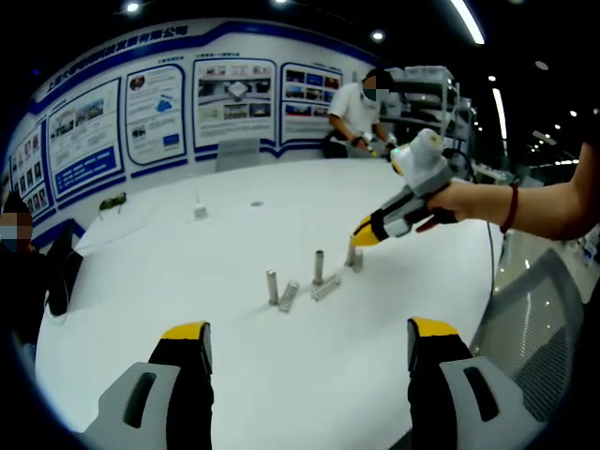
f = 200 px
(1) Of the spot at (324, 330) and the spot at (282, 135), which has the smaller depth?
Solution: The spot at (324, 330)
(2) Is the spot at (372, 97) more remote from the camera than the spot at (319, 112)?
Solution: No
(3) How far does the camera sit from the spot at (343, 161)? Roughly is fine.
Solution: 1.3 m
(4) Need depth of the spot at (354, 121) from the camera. Roughly is fine.
Solution: 1.4 m
(5) Give the 3D distance separating the spot at (324, 330) and the spot at (282, 135). Roughly is fine.
Solution: 2.4 m
